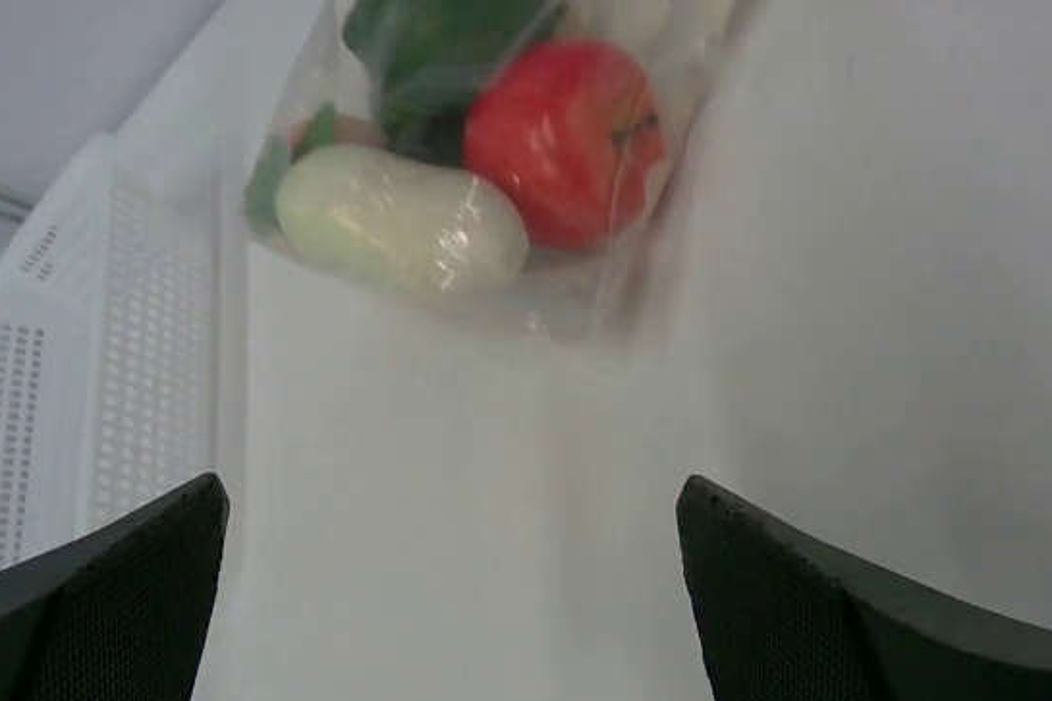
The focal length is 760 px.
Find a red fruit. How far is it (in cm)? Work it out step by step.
Position in the image: (564, 130)
Edges: (508, 66), (639, 212)
Size in pixels = sqrt((639 - 508)^2 + (212 - 66)^2) = 196 px
Actual size ≈ 7.9 cm
Depth = focal length * actual size / size in pixels = 760 * 7.9 / 196 = 30.6 cm
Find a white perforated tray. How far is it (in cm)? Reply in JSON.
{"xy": [91, 389], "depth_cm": 47.3}
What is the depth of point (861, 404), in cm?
25.5
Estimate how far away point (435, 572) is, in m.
0.370
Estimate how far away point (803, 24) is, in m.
0.300
